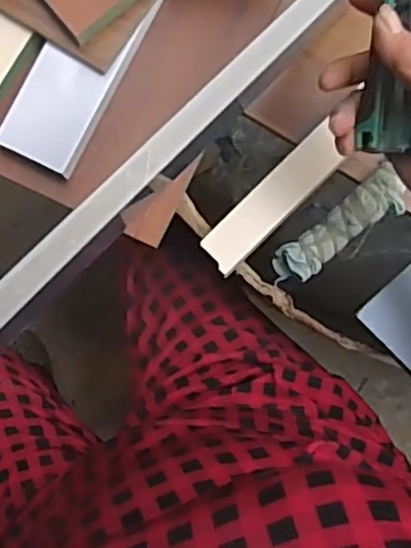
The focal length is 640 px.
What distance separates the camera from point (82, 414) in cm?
106.4

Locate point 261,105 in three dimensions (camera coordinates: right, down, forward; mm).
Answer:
(45, -141, 552)

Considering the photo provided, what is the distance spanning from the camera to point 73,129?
0.528 m

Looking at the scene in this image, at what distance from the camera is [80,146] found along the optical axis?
52.8 cm

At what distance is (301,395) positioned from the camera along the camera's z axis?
1.707ft

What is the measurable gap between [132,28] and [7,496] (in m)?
0.409

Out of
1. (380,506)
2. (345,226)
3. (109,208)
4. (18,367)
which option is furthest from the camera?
(18,367)

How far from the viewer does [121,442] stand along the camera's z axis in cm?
45.6

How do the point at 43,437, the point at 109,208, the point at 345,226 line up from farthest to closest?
1. the point at 43,437
2. the point at 345,226
3. the point at 109,208

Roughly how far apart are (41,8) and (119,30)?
0.222 feet

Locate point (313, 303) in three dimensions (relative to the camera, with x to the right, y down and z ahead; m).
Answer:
(0.152, 0.044, 0.942)

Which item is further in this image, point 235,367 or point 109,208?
point 235,367

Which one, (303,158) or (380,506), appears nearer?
(380,506)

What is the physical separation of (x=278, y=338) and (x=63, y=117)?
0.266 metres

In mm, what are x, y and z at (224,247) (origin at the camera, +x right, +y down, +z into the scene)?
(13, -21, 515)

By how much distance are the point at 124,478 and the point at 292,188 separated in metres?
0.266

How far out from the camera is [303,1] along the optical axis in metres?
0.406

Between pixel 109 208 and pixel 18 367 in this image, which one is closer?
pixel 109 208

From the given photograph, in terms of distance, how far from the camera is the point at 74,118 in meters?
0.530

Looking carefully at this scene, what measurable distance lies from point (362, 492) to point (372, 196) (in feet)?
0.964

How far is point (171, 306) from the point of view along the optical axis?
1.945 feet

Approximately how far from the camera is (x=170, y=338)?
578 mm
